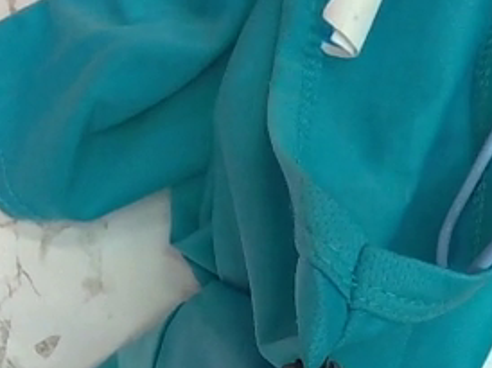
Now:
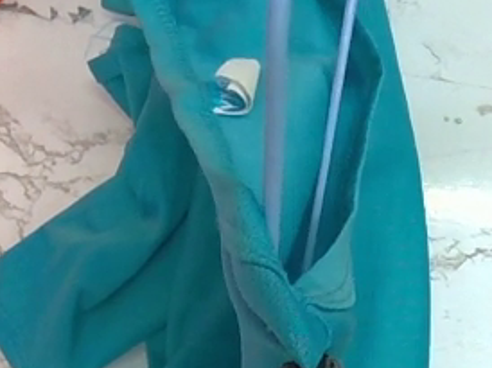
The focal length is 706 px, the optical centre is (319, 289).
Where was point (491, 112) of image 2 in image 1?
out of view
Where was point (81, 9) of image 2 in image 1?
out of view
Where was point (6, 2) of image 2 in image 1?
out of view
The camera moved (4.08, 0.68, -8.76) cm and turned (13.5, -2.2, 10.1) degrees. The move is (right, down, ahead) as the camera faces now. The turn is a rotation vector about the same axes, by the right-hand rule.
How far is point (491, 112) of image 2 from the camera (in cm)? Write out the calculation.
In image 1: out of view, so can't triangulate
Estimated depth ≈ 35.5 cm
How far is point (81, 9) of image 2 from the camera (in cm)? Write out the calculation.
In image 1: out of view, so can't triangulate
Estimated depth ≈ 38.0 cm
